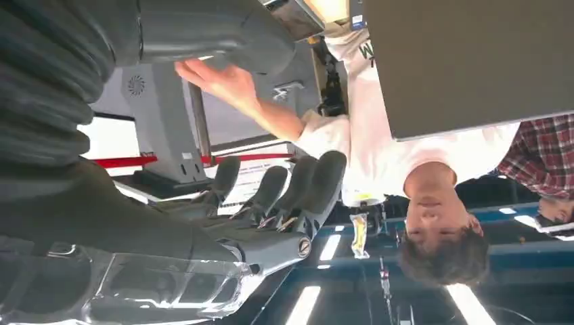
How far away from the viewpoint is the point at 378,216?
2.080m

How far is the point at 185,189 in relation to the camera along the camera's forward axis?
1.236m
